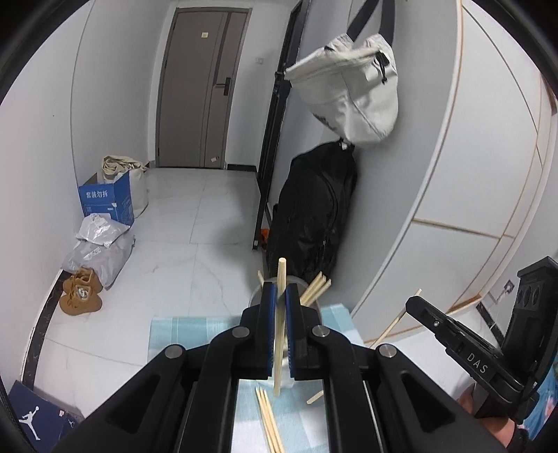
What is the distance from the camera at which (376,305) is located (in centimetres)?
54.1

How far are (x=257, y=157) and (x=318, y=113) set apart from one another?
214.6cm

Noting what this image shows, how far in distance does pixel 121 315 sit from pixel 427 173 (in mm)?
1148

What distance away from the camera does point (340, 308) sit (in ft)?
1.629

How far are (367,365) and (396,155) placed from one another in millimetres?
443

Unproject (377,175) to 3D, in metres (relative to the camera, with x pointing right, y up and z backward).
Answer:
(0.230, 0.146, -0.447)

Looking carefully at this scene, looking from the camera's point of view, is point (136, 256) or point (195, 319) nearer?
point (195, 319)

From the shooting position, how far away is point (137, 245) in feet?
3.621

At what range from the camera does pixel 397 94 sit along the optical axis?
316mm

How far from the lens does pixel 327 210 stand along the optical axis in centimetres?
48.7

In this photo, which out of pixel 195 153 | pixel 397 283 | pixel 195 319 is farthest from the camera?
pixel 195 153

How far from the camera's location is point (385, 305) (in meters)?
0.553

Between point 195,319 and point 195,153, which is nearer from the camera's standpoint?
point 195,319

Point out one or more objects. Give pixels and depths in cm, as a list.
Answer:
- white tiled floor [195, 230]: 134.3 cm
- pale bag [352, 94]: 32.8 cm
- blue carton [106, 204]: 94.2 cm

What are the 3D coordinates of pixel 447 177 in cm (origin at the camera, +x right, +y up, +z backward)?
(35.0, 12.6, -32.8)

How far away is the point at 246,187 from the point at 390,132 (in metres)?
1.790

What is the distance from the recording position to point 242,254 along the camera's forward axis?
1.241 meters

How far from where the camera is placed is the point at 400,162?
37.1 centimetres
